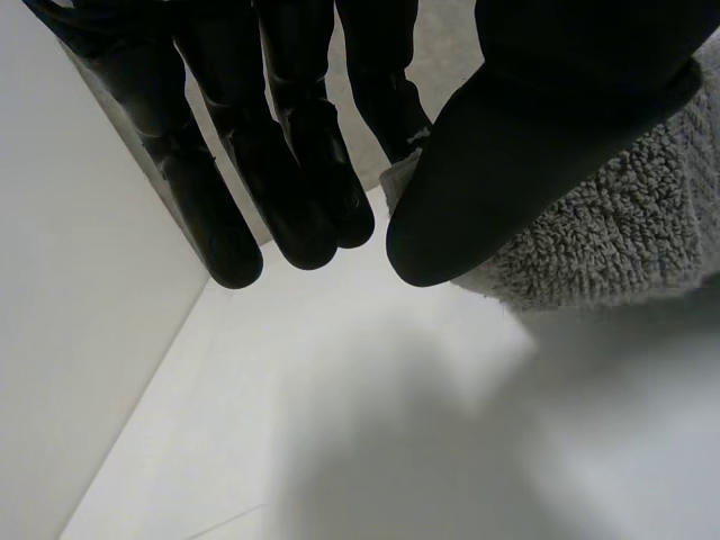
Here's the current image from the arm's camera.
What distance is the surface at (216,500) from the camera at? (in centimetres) 26.8 centimetres
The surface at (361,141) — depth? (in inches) 26.4 inches
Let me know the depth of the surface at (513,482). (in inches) 8.1 inches
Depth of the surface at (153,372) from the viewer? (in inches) 19.0 inches
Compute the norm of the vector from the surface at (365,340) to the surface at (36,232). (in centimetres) 34.1 centimetres
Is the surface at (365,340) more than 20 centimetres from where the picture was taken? yes
